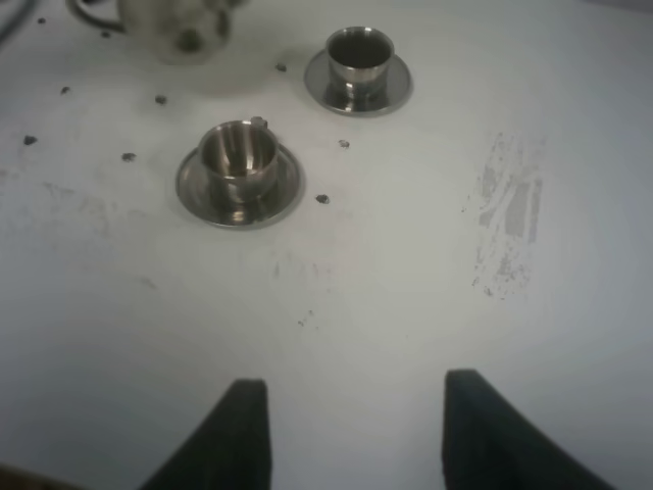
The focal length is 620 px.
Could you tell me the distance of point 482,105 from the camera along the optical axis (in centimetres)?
54.8

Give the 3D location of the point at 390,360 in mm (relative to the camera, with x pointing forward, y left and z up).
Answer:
(399, -39, -73)

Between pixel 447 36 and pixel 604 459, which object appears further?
pixel 447 36

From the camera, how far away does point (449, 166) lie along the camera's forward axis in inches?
19.77

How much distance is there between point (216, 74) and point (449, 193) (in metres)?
0.238

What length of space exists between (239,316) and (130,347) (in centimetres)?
7.1

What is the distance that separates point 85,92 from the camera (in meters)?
0.541

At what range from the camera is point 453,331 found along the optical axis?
413 mm

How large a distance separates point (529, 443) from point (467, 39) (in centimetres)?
57.6

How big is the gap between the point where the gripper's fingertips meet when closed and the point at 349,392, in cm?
27.2

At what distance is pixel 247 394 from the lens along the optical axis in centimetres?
10.7

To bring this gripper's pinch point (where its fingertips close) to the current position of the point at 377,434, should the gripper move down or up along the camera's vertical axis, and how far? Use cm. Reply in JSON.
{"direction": "down", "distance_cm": 8.2}

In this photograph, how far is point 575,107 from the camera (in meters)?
0.549

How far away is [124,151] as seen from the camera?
1.643 ft

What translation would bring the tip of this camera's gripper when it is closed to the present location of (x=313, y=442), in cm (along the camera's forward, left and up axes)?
(24.6, 1.1, -8.5)

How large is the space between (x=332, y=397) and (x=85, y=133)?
30.2 centimetres

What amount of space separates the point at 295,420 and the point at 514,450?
0.300 m

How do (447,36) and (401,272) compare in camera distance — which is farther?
(447,36)

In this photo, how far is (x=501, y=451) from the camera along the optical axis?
87 millimetres

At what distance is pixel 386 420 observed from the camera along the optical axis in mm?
375

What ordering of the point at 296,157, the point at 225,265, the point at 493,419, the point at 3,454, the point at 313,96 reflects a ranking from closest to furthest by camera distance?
1. the point at 493,419
2. the point at 3,454
3. the point at 225,265
4. the point at 296,157
5. the point at 313,96

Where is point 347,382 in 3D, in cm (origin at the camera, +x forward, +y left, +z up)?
(38.9, -1.2, -8.5)

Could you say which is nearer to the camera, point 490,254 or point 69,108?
point 490,254

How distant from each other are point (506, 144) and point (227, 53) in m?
0.267

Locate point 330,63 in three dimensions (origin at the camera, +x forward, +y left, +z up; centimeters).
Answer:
(52.4, -0.1, 15.3)

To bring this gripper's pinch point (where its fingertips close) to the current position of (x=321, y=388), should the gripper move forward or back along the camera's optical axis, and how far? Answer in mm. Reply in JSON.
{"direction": "forward", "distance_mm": 266}

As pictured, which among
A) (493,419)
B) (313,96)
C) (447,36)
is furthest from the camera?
(447,36)
